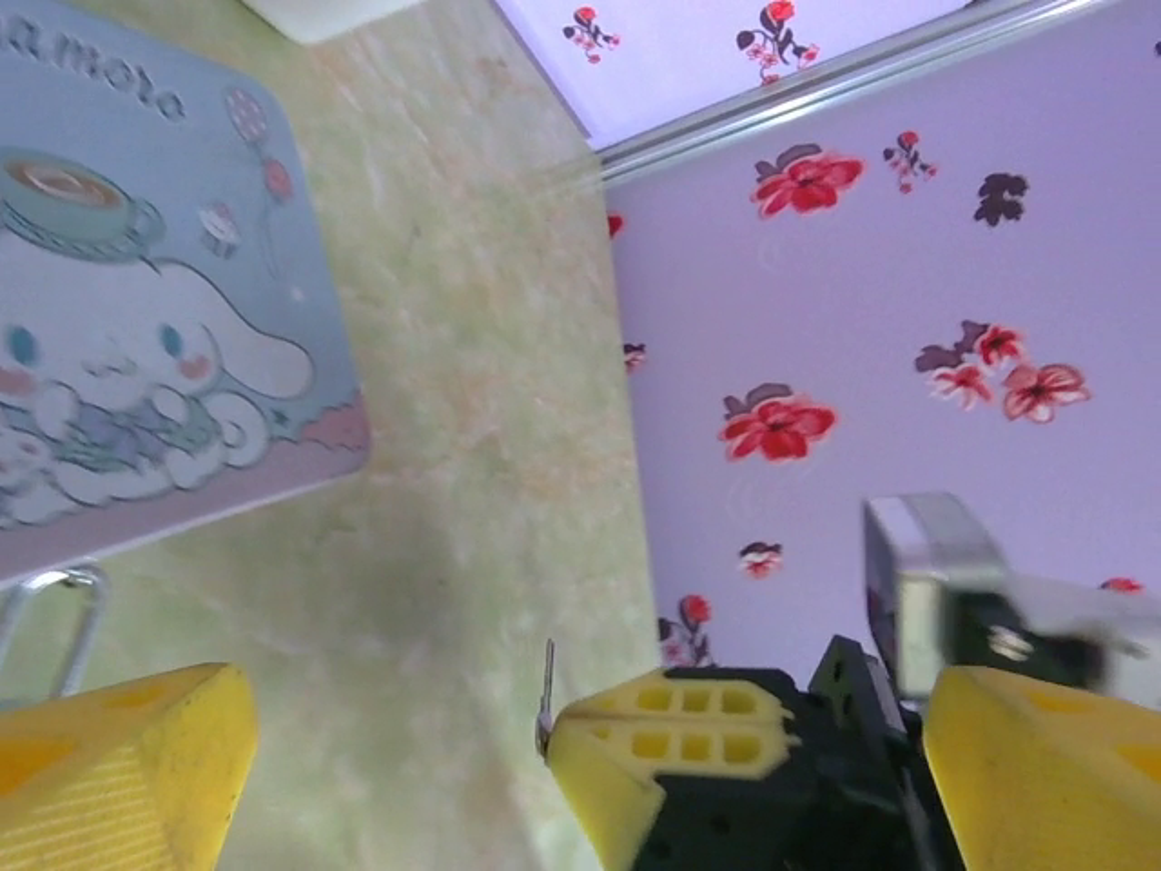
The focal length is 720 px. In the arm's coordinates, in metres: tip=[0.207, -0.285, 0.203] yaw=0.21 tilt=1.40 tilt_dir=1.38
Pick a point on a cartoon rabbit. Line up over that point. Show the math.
Cartoon rabbit: at (118, 352)
Spot straight below the gripper: left of the picture
Offset right in the picture: about -0.020 m, ignoring height (the point only appears right of the landing spot because of the viewpoint)
Offset up in the picture: about 0.078 m
Picture right, in the arm's axes = (cos(yaw), sin(yaw)) = (cos(0.21), sin(0.21)) = (0.978, 0.208)
Picture up, in the arm's axes = (-sin(yaw), cos(yaw)) = (-0.208, 0.978)
Move = offset right * picture right + offset up * picture up = -0.020 * (0.978, 0.208) + 0.078 * (-0.208, 0.978) = (-0.036, 0.072) m
Goal = tip + move = (0.207, -0.285) + (-0.036, 0.072) = (0.171, -0.213) m
Distance to move = sqrt((-0.036)^2 + 0.072^2) = 0.080 m
Lined up before the move (within 0.02 m)? 0.080 >= 0.02, so no
